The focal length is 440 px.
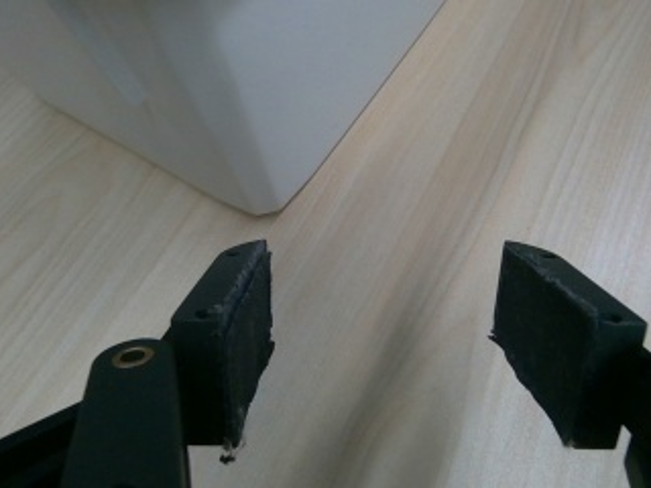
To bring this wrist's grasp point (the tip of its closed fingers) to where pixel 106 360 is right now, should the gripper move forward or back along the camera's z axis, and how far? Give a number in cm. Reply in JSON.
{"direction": "back", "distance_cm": 4.5}

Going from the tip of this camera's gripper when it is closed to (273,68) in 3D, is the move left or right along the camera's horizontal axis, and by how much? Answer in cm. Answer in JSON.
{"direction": "left", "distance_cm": 3.1}

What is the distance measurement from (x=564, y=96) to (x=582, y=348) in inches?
6.77

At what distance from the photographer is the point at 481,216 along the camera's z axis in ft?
0.59

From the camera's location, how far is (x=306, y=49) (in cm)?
14.8

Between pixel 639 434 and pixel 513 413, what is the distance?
0.09m

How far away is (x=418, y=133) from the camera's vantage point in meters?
0.20

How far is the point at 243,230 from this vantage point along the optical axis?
18.7cm

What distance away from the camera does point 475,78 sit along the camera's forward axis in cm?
21.0

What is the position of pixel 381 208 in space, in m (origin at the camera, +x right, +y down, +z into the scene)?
(0.024, -0.015, 0.186)

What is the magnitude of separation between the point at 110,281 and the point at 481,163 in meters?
0.16

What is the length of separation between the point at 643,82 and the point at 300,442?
0.22m

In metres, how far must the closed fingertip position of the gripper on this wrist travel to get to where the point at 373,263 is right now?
0.06

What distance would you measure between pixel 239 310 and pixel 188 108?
8.1 centimetres

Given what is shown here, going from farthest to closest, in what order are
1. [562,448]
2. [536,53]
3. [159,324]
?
[536,53]
[159,324]
[562,448]

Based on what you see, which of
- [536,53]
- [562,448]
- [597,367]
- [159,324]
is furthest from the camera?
[536,53]

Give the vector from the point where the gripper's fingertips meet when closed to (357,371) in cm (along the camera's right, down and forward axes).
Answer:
(-0.3, 3.9, 4.7)

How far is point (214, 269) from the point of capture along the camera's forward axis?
3.56 inches

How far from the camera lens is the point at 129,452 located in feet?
0.17

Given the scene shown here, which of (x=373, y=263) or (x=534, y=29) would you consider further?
(x=534, y=29)

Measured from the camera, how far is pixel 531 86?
20.6cm

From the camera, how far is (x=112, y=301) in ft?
0.59

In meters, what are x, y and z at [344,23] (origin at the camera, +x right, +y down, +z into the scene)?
(0.007, -0.080, 0.160)

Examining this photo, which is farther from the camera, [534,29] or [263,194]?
[534,29]

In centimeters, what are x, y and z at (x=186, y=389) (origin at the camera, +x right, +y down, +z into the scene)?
(-2.3, 2.4, 7.3)

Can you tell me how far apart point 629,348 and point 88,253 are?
0.19 metres
